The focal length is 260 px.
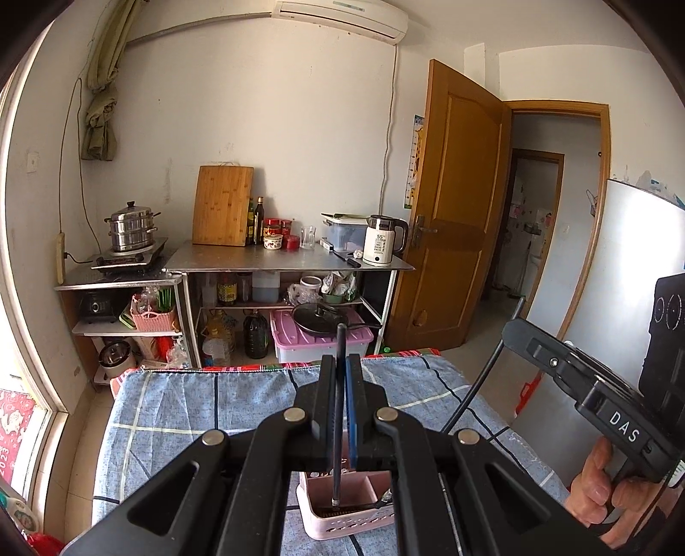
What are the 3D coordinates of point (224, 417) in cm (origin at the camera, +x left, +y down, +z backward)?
(20.0, 21.7, -39.7)

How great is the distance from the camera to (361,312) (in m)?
1.666

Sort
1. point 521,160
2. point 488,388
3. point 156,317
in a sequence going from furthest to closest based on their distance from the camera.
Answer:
point 521,160 → point 488,388 → point 156,317

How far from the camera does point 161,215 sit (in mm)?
1187

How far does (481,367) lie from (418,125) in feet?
5.980

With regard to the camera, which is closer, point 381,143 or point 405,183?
point 381,143

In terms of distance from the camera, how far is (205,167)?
1169mm

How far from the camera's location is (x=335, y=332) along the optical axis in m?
1.326

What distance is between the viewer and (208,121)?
1074mm

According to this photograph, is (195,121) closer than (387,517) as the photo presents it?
No

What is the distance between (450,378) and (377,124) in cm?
150.1

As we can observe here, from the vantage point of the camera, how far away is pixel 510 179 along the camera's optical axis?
8.306 ft

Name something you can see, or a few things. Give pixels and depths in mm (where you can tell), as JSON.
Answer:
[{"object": "single pink utensil basket", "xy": [343, 520], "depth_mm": 202}, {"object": "blue checked cloth", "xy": [180, 406], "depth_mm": 390}, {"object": "thin black stick", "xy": [486, 369]}]

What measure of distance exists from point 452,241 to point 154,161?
5.972 feet

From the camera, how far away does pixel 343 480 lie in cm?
23.4

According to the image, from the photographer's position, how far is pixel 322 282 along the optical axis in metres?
1.592

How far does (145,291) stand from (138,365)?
1.616 feet

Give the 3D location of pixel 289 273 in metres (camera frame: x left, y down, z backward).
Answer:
(0.294, -0.122, -1.569)
